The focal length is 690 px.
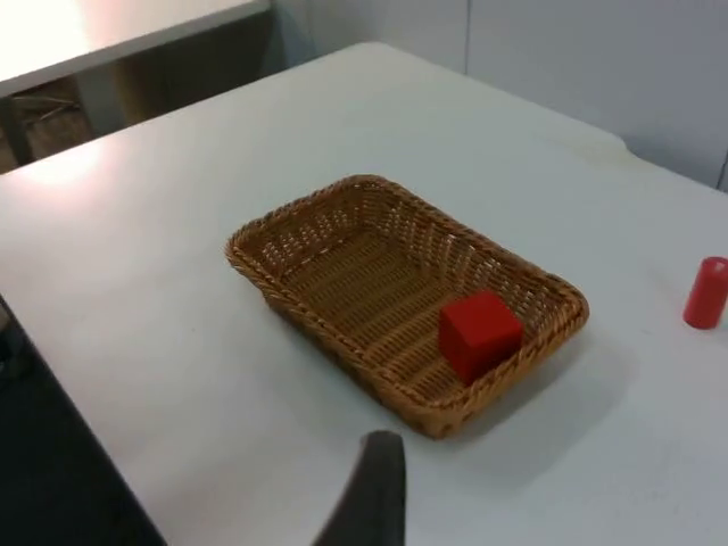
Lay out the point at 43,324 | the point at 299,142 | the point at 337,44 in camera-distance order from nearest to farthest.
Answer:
1. the point at 43,324
2. the point at 299,142
3. the point at 337,44

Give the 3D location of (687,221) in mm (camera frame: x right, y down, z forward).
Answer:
(341, -75, 735)

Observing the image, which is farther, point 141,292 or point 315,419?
point 141,292

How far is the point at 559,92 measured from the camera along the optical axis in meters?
0.927

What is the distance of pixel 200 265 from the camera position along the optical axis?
713 millimetres

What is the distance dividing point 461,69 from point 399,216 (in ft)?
1.525

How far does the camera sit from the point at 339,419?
0.547 meters

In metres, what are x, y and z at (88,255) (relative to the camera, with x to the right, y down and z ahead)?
(-0.289, -0.039, 0.734)

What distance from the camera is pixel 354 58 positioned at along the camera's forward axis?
3.698 ft

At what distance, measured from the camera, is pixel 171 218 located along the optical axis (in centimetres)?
78.3

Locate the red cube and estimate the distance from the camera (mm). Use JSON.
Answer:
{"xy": [480, 332], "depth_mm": 518}

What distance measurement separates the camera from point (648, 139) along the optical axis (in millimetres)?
854

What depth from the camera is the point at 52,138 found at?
7.223 feet

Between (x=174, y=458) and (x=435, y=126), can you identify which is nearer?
(x=174, y=458)

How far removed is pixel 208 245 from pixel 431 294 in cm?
25.3

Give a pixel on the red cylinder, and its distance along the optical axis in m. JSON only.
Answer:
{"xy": [705, 291], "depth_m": 0.586}

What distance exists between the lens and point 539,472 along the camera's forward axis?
50.1cm

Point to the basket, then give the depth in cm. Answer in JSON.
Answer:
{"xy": [286, 243], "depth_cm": 67.1}

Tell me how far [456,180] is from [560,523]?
45.6 cm

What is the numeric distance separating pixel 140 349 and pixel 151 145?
15.75 inches
